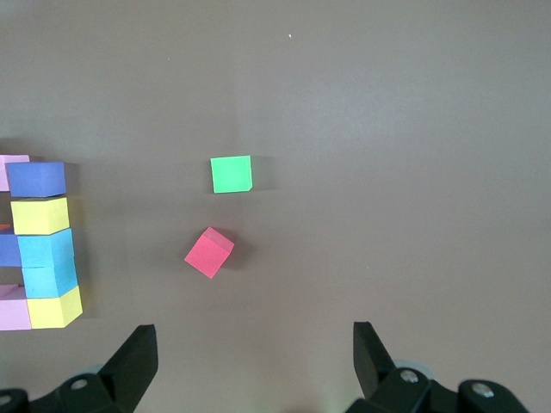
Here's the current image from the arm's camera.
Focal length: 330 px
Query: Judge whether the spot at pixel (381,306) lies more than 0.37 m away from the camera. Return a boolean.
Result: True
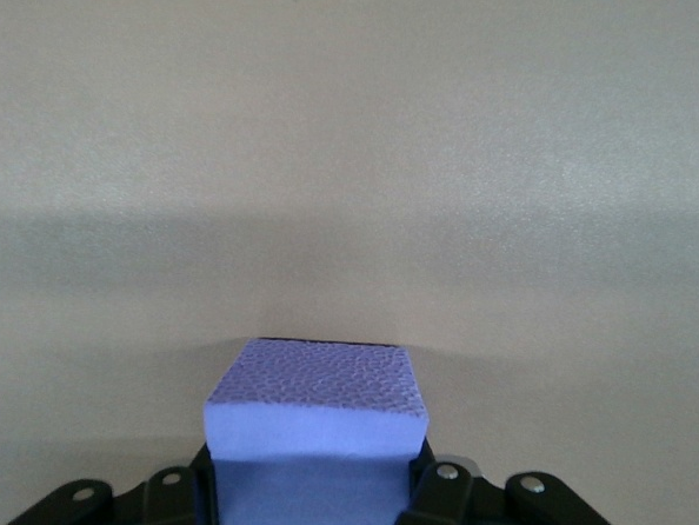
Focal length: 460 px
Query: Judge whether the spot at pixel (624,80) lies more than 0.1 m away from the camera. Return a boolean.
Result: True
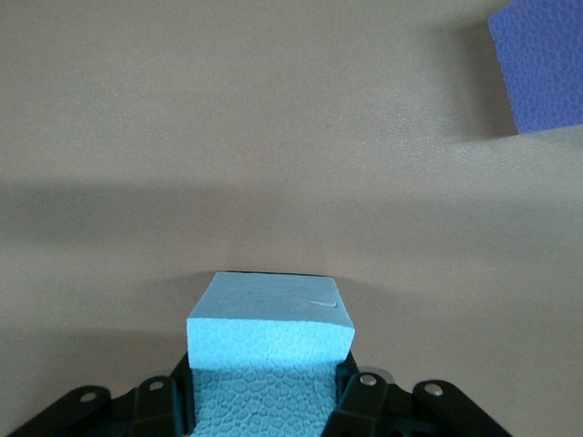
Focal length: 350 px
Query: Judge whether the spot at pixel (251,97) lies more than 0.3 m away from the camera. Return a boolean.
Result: False
